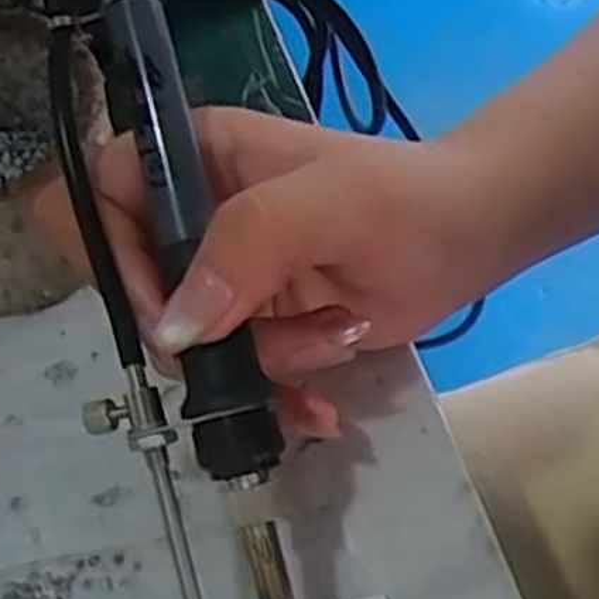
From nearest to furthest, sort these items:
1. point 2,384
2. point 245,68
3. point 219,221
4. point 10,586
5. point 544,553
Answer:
point 219,221 < point 10,586 < point 2,384 < point 245,68 < point 544,553

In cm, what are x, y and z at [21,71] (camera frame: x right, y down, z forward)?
(-8.8, -7.3, 31.1)

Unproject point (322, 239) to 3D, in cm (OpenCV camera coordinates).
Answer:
(0.5, -1.2, 20.6)

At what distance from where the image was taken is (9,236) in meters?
0.263

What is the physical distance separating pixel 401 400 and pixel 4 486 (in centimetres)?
11.1

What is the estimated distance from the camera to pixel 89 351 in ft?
0.918

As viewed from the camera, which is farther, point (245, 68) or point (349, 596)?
point (245, 68)

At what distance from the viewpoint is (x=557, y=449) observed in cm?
42.2

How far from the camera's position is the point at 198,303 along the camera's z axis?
0.669 feet

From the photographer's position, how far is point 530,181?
264mm

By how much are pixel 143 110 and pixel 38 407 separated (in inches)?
3.79

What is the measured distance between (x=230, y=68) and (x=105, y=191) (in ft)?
0.472

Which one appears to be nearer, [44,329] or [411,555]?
[411,555]

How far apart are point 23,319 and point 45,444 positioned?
0.042 m

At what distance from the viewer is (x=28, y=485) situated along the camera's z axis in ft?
0.836

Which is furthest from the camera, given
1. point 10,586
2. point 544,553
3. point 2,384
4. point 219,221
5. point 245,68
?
point 544,553

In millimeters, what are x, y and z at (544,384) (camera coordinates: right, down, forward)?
(113, 40, 459)

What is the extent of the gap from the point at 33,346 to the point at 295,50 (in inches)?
7.09

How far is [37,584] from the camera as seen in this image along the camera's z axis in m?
0.240

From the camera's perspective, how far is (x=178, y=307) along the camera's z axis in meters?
0.203

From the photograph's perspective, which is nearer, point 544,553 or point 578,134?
point 578,134

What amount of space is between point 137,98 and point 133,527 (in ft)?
0.356

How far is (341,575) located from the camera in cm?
24.5
